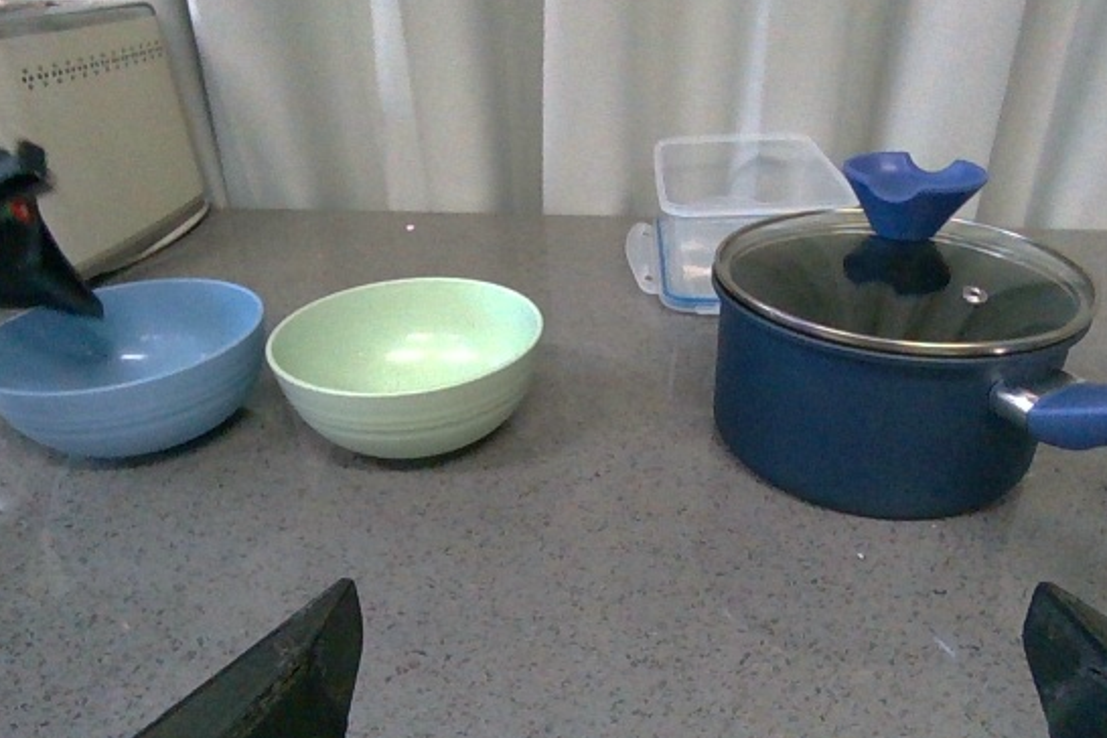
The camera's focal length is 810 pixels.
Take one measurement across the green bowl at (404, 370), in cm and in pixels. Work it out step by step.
Physical span ≈ 12.3 cm
Opposite edges: (270, 367), (532, 367)
Apparent span = 532 − 270 = 262 px
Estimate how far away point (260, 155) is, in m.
0.75
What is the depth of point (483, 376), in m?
0.36
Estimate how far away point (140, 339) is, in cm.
45.9
